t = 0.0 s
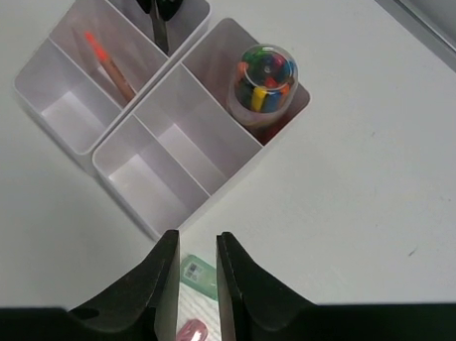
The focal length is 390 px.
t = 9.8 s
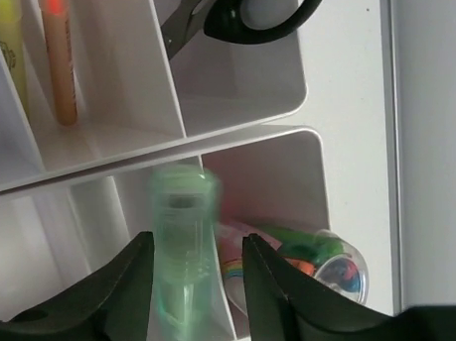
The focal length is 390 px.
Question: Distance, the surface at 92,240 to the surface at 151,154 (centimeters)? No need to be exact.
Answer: 12 cm

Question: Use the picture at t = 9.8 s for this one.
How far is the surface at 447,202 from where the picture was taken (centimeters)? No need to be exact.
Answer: 48 cm

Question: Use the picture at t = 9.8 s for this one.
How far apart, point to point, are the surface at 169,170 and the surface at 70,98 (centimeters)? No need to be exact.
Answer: 8 cm

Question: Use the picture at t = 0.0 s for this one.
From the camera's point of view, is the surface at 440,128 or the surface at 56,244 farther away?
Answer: the surface at 440,128

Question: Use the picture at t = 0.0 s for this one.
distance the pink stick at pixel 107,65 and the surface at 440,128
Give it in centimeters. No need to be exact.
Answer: 37 cm

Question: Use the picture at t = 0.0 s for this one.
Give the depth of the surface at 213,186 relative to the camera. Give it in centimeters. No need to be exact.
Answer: 39 cm

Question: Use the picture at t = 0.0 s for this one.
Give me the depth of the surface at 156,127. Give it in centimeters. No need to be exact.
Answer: 37 cm

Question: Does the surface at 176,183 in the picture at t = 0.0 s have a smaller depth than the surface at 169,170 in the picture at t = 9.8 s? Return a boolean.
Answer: false

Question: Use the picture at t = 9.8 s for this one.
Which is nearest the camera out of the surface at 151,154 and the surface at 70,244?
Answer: the surface at 151,154

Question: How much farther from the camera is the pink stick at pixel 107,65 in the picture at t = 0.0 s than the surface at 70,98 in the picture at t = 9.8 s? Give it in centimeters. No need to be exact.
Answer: 14 cm

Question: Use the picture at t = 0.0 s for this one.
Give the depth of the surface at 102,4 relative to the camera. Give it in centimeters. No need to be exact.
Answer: 32 cm

